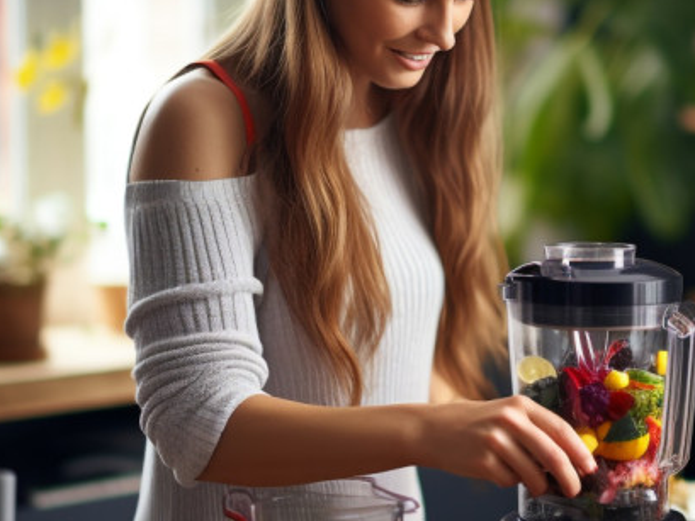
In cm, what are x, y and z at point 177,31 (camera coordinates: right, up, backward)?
(-41, 56, -392)

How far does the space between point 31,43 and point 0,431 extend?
1.01 meters

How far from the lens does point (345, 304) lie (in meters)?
1.77

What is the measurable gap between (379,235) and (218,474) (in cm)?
38

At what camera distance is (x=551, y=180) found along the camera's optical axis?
406cm

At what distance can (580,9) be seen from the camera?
15.0 feet

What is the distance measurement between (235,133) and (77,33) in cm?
203

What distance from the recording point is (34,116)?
3.65m

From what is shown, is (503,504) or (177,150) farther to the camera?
(503,504)

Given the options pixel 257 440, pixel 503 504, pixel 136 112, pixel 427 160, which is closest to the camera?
pixel 257 440

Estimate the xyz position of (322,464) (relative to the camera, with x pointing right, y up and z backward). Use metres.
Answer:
(-0.02, -0.20, -1.54)

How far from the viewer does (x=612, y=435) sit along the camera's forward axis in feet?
4.84

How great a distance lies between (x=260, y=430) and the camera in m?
1.54

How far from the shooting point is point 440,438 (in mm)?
1447

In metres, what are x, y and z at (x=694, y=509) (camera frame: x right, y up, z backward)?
(0.44, -0.32, -1.98)

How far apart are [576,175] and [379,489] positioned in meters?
2.74

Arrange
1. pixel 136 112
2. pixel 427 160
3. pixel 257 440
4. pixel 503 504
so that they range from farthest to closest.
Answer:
pixel 136 112, pixel 503 504, pixel 427 160, pixel 257 440

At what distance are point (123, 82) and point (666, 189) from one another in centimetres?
138

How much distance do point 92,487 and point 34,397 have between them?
211mm

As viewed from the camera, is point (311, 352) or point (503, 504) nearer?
point (311, 352)

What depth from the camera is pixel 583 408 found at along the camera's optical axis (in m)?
1.48

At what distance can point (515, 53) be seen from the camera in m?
4.23

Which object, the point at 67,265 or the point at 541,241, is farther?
the point at 541,241
